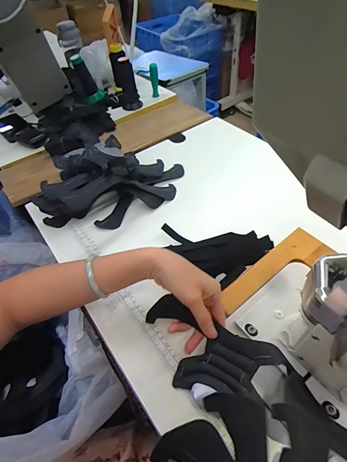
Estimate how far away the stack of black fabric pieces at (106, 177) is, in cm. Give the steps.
Endpoints: (42, 220), (183, 166)
Physical span ≈ 28.4 cm
Span in the image = √((183 - 42)² + (220 - 166)²) = 151 px
Focal length ≈ 290 px
Distance = focal length × physical span / span in the image = 290 × 28.4 / 151 = 54.5 cm
